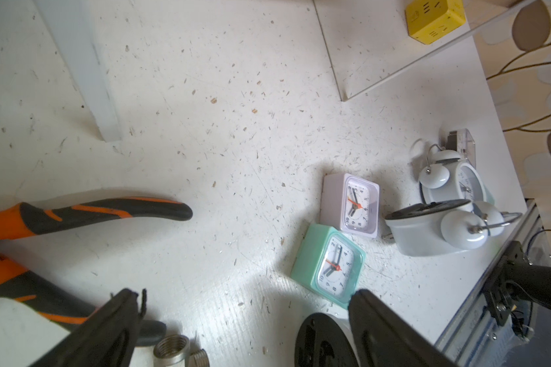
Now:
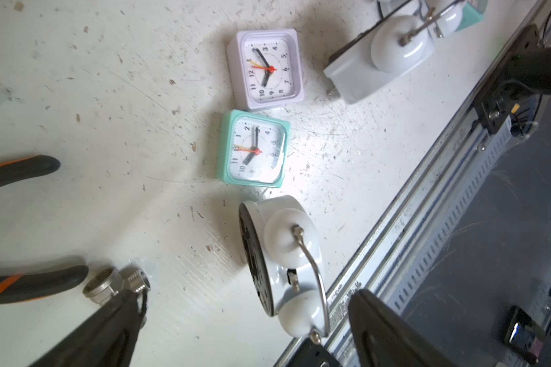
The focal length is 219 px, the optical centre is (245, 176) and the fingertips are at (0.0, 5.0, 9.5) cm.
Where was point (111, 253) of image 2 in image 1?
[184, 318]
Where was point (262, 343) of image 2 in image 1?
out of view
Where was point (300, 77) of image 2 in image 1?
[377, 220]
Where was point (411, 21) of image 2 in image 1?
[477, 219]
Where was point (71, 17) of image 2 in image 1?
[240, 118]
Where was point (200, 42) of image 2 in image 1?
[309, 165]
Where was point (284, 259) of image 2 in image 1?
out of view
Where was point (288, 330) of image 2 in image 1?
out of view
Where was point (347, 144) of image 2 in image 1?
[391, 287]
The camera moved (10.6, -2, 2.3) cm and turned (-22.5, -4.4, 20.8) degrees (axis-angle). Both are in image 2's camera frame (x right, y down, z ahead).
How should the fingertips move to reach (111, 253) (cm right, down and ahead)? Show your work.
In image 1: (184, 318)
Lens distortion: small
Corrected for the turn = (184, 318) rotated by (22.5, 4.4, -20.8) degrees = (241, 224)
Parallax in x = 241 - 111 = 130 px
Pixels from centre = 241 - 245 = -4 px
Depth = (focal length × move right - pixels from centre × move ahead) / parallax = (219 × 10.6 - (-4) × 2.3) / 130 = (2321.4 - (-9.2)) / 130 = 2330.6 / 130 = 17.9 cm
Right of the camera ≈ -10.9 cm
Down from the camera ≈ 5.9 cm
From the fingertips = (right, down, depth) - fingertips = (-10.9, 5.9, 17.9) - (0.0, 5.0, 9.5) = (-10.9, 0.9, 8.4) cm
Between the fingers? no
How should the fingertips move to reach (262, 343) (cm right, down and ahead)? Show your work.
In image 1: out of view, so can't triangulate
Estimated depth ≈ 24.1 cm
Right of the camera ≈ 1.9 cm
Down from the camera ≈ 17.2 cm
From the fingertips = (right, down, depth) - fingertips = (1.9, 17.2, 24.1) - (0.0, 5.0, 9.5) = (1.9, 12.2, 14.6) cm
Between the fingers? no
